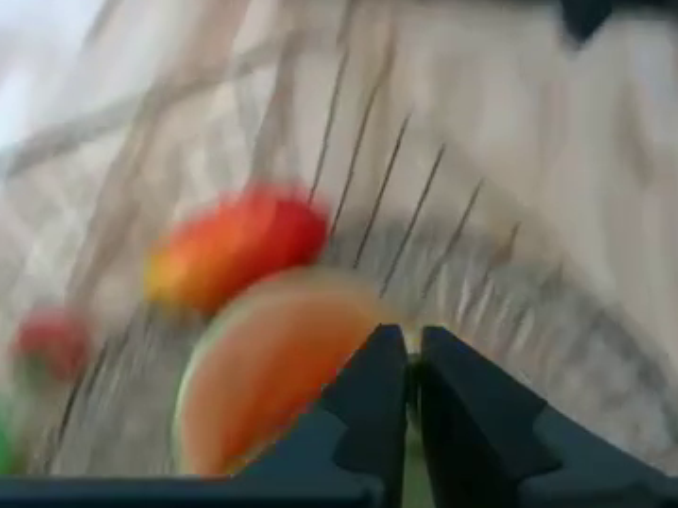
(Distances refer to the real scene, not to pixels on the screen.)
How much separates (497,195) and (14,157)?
360 millimetres

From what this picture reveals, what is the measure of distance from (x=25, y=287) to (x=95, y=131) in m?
0.14

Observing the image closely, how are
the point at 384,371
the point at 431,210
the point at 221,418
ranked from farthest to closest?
the point at 431,210, the point at 221,418, the point at 384,371

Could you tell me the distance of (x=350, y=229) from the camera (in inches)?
16.84

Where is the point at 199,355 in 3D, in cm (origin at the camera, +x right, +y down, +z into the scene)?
(-7.2, 5.3, 31.9)

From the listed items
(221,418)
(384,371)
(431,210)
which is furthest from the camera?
(431,210)

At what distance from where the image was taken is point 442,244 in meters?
0.42

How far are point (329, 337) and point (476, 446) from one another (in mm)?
282

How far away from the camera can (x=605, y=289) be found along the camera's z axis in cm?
40.7

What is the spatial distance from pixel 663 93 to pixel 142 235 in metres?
0.43

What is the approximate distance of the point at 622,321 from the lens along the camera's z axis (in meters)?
0.40

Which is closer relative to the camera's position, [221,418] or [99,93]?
[221,418]

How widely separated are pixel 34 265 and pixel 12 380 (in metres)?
0.08

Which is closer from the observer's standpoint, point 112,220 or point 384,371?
point 384,371

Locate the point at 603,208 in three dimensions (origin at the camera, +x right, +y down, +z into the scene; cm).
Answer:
(19.4, -3.3, 44.2)

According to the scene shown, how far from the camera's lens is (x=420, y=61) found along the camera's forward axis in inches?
20.39

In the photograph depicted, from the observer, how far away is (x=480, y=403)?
75 millimetres

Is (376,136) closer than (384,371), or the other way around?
(384,371)

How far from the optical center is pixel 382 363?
0.289ft

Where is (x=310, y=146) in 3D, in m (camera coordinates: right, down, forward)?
(-0.021, -0.082, 0.469)

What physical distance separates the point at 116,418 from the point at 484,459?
332mm

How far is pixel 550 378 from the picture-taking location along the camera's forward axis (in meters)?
0.37

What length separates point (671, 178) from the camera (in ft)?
1.50
